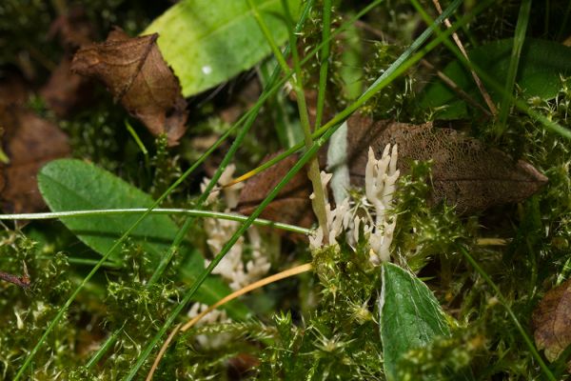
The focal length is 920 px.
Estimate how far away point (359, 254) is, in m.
0.191
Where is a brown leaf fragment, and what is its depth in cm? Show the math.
Position in the image: (450, 163)
Edges: (347, 134), (536, 190)
Size in the image = √((536 - 347)² + (190 - 134)²) = 197 px
True size ≈ 4.1 cm
Distance = focal length · true size / size in the image = 920 · 4.1 / 197 = 19.1 cm
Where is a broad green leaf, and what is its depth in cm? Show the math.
Position in the image: (110, 228)
Edges: (44, 167), (246, 311)
Size in the image = √((246 - 44)² + (311 - 167)²) = 248 px
True size ≈ 5.8 cm
Distance = focal length · true size / size in the image = 920 · 5.8 / 248 = 21.5 cm
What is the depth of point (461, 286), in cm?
19.4
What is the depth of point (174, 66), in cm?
23.3
